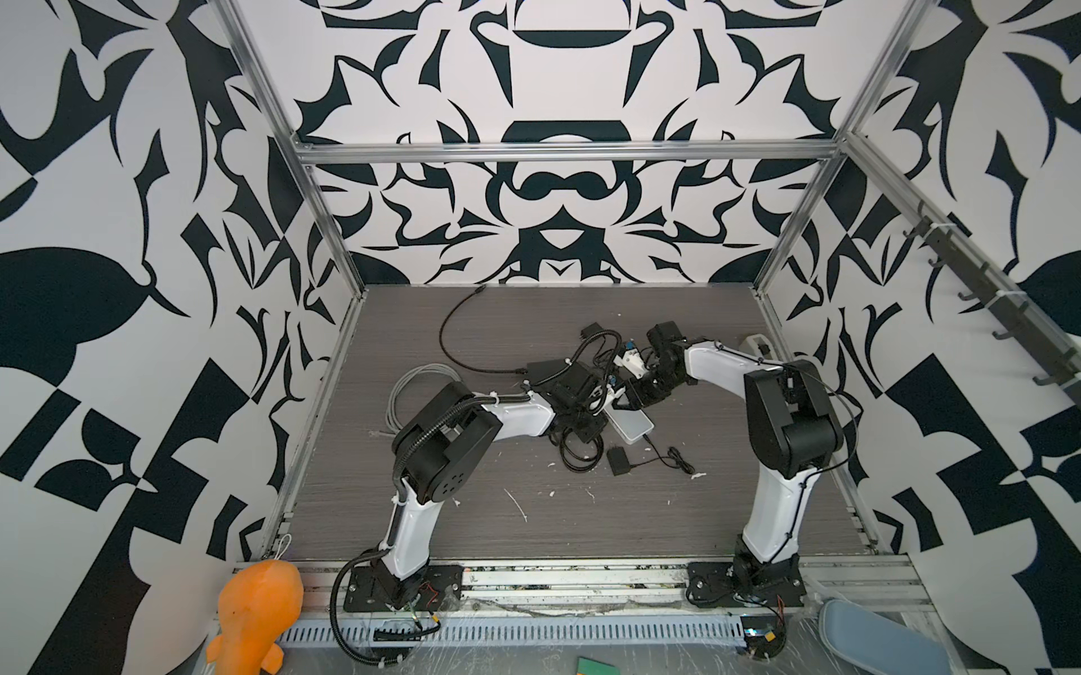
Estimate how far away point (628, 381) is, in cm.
89.1
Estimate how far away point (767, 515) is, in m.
0.611
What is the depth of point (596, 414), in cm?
85.1
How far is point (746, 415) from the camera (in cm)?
58.0
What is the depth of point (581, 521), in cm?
83.3
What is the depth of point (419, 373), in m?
1.032
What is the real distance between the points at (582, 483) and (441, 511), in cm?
35.8
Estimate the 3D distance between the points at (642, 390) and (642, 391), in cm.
0.2
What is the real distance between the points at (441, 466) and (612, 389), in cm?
43.7
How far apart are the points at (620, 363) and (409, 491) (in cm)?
54.4
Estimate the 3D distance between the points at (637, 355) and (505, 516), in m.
0.426
